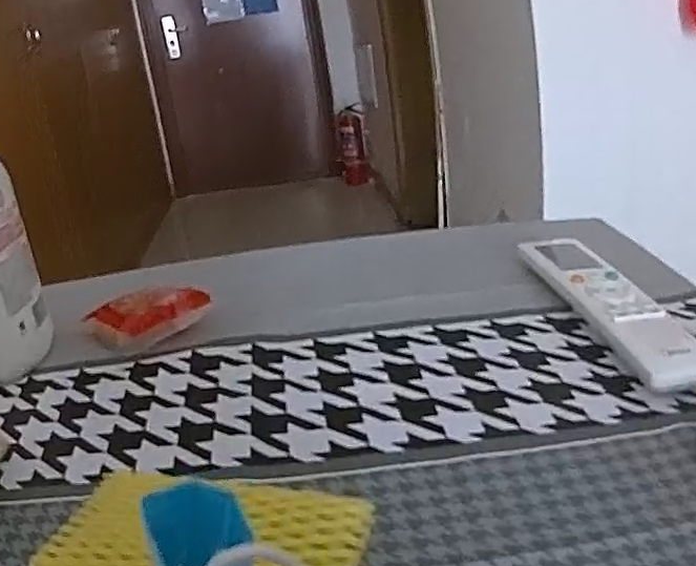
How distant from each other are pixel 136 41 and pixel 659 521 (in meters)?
3.767

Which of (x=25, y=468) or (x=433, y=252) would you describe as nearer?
(x=25, y=468)

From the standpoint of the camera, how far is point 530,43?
1240 mm

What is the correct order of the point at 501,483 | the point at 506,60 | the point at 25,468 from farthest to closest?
the point at 506,60 → the point at 25,468 → the point at 501,483

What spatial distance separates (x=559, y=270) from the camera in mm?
405

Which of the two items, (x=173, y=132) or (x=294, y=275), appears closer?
(x=294, y=275)

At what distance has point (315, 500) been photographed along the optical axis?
0.228m

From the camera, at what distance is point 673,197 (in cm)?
135.6

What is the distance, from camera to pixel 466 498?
24.6 cm

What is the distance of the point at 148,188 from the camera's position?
3.248 meters

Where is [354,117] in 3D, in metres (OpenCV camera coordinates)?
(0.063, -0.957, 3.645)

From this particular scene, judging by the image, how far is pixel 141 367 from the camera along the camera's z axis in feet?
1.201

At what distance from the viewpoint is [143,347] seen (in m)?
0.373

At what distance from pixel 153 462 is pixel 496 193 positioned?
148.4cm

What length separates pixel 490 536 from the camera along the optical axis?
0.738 ft

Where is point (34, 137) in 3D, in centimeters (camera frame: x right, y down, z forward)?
(-92.0, -47.8, 176.2)

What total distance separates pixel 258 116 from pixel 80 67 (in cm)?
154.3

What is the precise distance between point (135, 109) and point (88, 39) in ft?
2.396

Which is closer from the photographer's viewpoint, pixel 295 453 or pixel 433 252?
pixel 295 453

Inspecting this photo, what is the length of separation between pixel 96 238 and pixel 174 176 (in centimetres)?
164.6

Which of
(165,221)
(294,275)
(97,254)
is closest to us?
(294,275)

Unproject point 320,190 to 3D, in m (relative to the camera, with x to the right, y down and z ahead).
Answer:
(-0.145, -0.532, 3.696)

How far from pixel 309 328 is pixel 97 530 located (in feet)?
0.663
